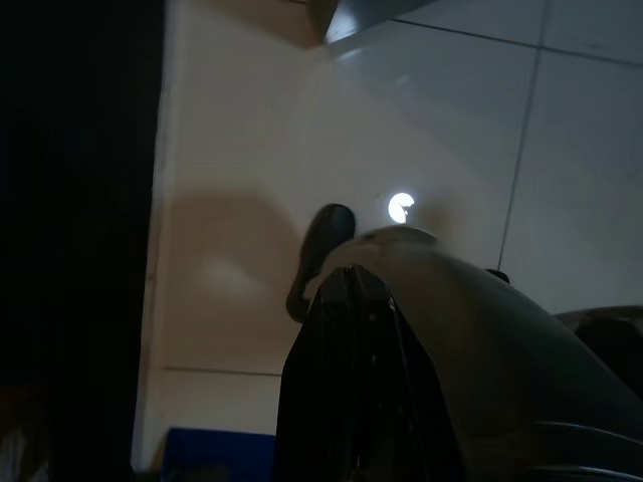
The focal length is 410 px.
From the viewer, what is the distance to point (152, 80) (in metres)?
0.591

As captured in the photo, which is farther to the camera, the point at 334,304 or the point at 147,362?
the point at 147,362

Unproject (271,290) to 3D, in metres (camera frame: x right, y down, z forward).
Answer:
(-0.086, 0.081, 0.649)

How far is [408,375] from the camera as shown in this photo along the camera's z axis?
2.84 inches

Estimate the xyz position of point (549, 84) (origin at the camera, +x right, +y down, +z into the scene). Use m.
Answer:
(0.367, -0.254, 0.676)

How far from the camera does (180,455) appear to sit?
66.2cm

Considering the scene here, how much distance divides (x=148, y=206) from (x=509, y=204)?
579 mm

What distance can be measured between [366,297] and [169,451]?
705 mm

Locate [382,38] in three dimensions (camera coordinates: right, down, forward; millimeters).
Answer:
(86, -310, 635)

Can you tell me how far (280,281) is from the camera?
0.649 metres

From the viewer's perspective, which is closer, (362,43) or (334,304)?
(334,304)

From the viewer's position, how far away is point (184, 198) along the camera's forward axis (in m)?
0.611

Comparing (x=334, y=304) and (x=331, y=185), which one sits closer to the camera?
(x=334, y=304)

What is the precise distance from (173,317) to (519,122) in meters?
0.640

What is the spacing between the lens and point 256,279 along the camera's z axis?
0.643m

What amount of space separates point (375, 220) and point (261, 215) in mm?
179

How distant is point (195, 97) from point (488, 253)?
52.9 cm

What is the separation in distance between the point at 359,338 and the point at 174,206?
58.4cm

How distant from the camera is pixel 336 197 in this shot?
64.3 cm

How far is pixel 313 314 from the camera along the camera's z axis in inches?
3.54

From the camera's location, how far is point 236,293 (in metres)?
0.642
